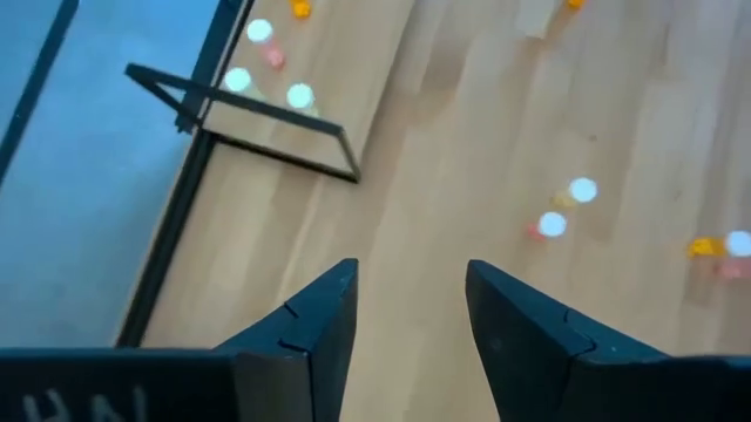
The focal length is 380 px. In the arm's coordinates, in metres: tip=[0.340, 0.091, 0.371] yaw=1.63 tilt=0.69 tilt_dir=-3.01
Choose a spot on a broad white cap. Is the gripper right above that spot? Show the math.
Broad white cap: pixel (552, 226)
Going straight down, the gripper lands at: (406, 331)
Error right in the picture ≈ 0.160 m
Error up in the picture ≈ 0.105 m
Picture right, in the arm's axes = (cos(yaw), sin(yaw)) = (cos(1.63), sin(1.63)) = (-0.059, 0.998)
Picture up, in the arm's axes = (-sin(yaw), cos(yaw)) = (-0.998, -0.059)
Move = error right · picture right + error up · picture up = 0.160 · (-0.059, 0.998) + 0.105 · (-0.998, -0.059) = (-0.114, 0.153) m
New position = tip + move = (0.340, 0.091) + (-0.114, 0.153) = (0.226, 0.244) m
Length of the move = √((-0.114)² + 0.153²) = 0.191 m
Lined up (within 0.02 m)? 0.191 ≥ 0.02, so no
